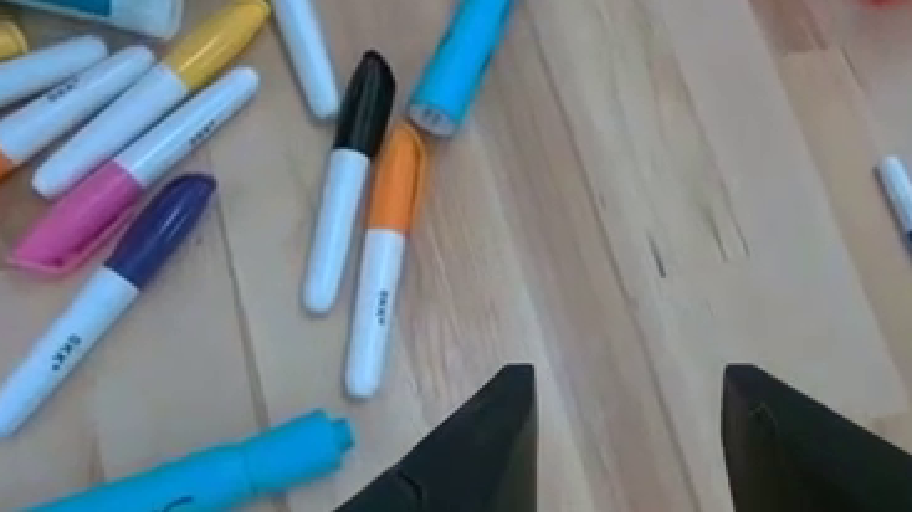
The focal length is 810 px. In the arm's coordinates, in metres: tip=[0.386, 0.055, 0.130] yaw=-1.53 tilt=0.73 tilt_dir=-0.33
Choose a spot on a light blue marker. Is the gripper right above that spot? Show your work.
Light blue marker: at (441, 100)
Going straight down, the gripper lands at: (439, 455)
Error right in the image ~ -0.006 m
Error up in the image ~ 0.111 m
Image right, in the arm's axes = (cos(yaw), sin(yaw)) = (cos(-1.53), sin(-1.53)) = (0.041, -0.999)
Image up, in the arm's axes = (-sin(yaw), cos(yaw)) = (0.999, 0.041)
Move = error right * image right + error up * image up = -0.006 * (0.041, -0.999) + 0.111 * (0.999, 0.041) = (0.111, 0.011) m
New position = tip + move = (0.386, 0.055) + (0.111, 0.011) = (0.497, 0.066) m
Length of the move = sqrt(0.111**2 + 0.011**2) = 0.112 m
Lined up (within 0.02 m)? 0.112 >= 0.02, so no
